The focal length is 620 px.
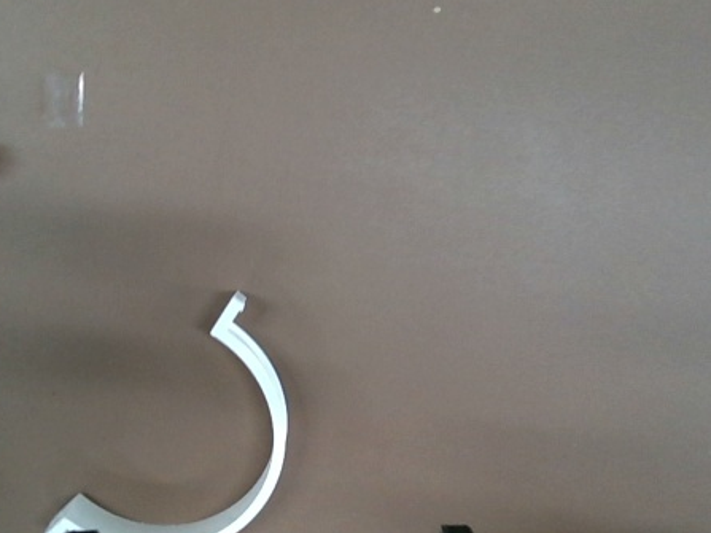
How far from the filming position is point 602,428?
39.2 cm

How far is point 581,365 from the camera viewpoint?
38.5cm

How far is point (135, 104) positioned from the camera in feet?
1.13

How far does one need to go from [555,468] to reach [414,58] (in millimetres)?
265

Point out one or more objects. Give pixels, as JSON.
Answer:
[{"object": "ring", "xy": [280, 430]}]

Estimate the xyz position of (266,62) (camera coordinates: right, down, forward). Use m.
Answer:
(-0.050, -0.113, 0.348)

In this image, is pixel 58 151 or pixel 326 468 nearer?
pixel 58 151

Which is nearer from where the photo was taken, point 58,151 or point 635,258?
point 58,151

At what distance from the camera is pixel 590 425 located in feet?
1.28

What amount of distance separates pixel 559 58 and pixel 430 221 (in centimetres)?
11.5

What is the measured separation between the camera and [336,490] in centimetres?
38.2

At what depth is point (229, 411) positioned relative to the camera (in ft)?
1.22

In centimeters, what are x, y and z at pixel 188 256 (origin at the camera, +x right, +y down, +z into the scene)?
(-9.8, -0.5, 35.7)

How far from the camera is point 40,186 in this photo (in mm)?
345

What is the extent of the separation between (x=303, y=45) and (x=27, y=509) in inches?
12.99

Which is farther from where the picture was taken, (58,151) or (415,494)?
(415,494)

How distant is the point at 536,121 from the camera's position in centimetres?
36.5

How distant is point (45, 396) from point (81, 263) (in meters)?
0.09
